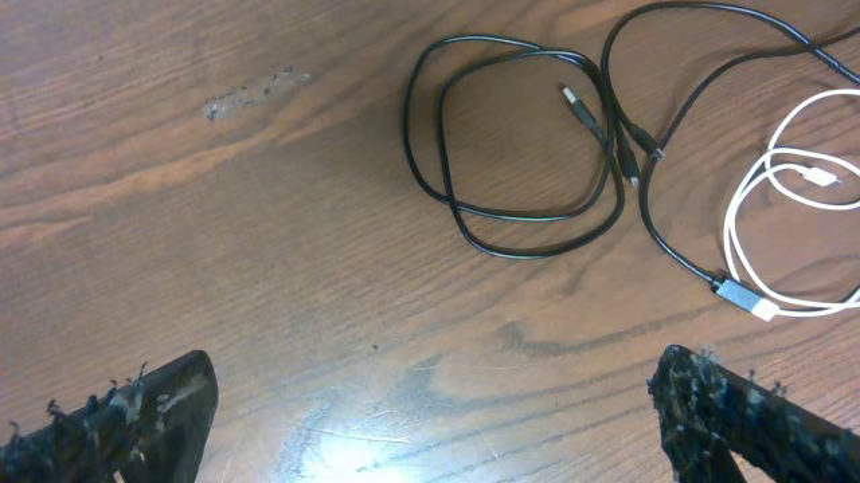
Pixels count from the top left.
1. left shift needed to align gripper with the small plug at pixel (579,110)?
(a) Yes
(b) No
b
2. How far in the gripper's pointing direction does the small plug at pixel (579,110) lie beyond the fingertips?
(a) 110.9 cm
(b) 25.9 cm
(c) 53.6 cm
b
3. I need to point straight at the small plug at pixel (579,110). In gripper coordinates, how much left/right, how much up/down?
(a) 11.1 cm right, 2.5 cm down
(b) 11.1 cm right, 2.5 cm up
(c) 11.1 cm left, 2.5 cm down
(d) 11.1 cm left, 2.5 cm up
b
